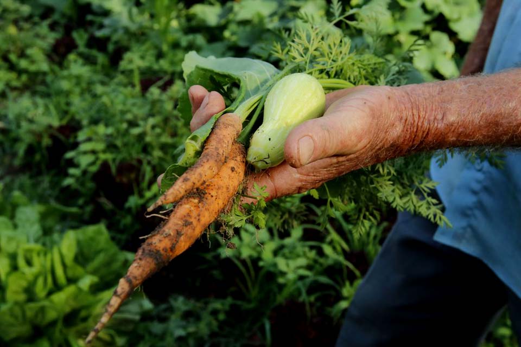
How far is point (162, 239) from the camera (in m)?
0.633
